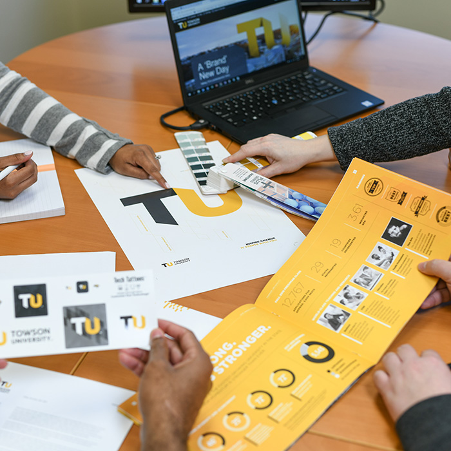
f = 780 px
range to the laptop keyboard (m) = 1.6
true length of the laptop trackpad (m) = 0.1
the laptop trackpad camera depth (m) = 1.5
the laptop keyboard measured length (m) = 0.3
